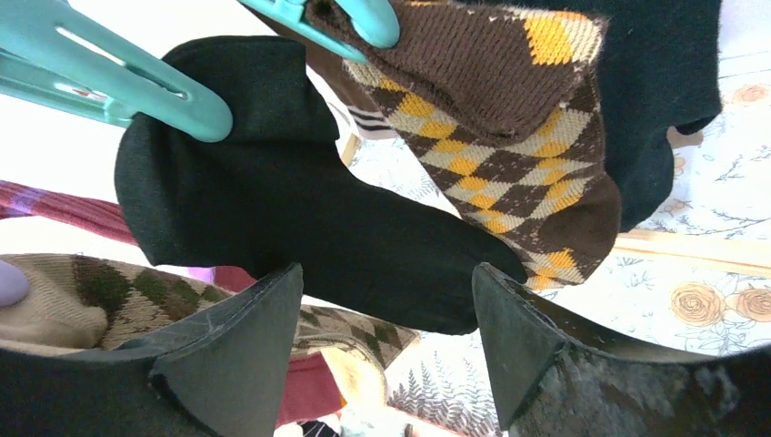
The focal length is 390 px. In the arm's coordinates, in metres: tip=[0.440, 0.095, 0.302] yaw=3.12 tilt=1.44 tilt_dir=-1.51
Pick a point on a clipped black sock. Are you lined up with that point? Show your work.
Clipped black sock: at (273, 209)
Going straight down, the gripper lands at: (573, 379)
Gap right in the picture: about -0.018 m
Gap up in the picture: about 0.013 m
Picture right, in the arm's axes = (cos(yaw), sin(yaw)) = (cos(3.12), sin(3.12)) = (-1.000, 0.022)
Picture up, in the arm's axes = (-sin(yaw), cos(yaw)) = (-0.022, -1.000)
Move = gap right * picture right + gap up * picture up = -0.018 * (-1.000, 0.022) + 0.013 * (-0.022, -1.000) = (0.018, -0.013) m
New position = tip + move = (0.440, 0.095) + (0.018, -0.013) = (0.458, 0.082) m
Distance to move = sqrt(0.018^2 + (-0.013)^2) = 0.022 m
Lined up (within 0.02 m)? 0.022 >= 0.02, so no
